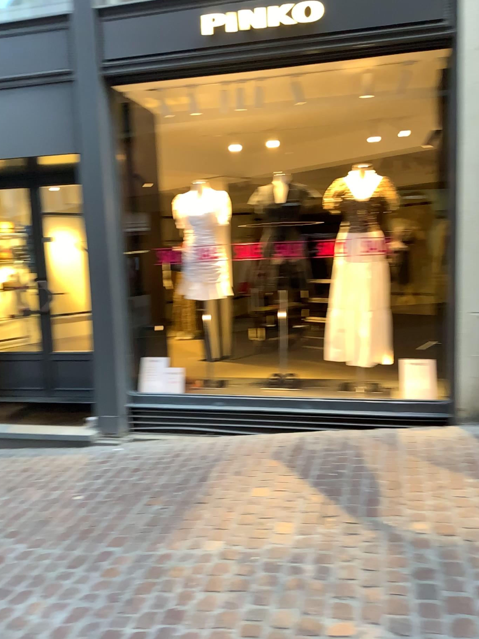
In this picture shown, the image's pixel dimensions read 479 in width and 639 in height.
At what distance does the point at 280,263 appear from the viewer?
4.39 metres

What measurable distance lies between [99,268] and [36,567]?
2.36 metres

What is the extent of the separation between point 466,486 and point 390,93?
10.1ft

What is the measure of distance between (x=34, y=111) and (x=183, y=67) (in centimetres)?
124

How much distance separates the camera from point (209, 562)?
2.51m

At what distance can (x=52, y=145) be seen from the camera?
14.1ft

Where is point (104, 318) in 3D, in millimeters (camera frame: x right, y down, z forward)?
(-1085, -7, 4506)

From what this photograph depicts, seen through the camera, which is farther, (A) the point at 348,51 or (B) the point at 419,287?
(B) the point at 419,287

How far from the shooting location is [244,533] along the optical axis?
2.72 metres

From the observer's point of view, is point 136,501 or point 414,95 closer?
point 136,501

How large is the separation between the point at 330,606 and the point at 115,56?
3.84m

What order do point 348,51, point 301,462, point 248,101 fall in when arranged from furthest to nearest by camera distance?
point 248,101, point 348,51, point 301,462

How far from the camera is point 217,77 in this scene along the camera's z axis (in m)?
4.09

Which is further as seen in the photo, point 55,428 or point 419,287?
point 55,428

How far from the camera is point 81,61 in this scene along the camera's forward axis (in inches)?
164

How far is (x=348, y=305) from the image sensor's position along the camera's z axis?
4322 millimetres

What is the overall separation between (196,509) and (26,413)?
2.36 m

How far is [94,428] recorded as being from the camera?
4542 millimetres

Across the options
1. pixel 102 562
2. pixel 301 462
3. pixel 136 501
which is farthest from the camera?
pixel 301 462

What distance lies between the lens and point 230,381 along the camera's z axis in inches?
179

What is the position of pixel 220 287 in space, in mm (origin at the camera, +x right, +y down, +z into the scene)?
(-158, -266, 4594)

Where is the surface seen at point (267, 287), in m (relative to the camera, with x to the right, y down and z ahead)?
(0.22, -0.26, 4.48)

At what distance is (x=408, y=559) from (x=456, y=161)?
2.36m
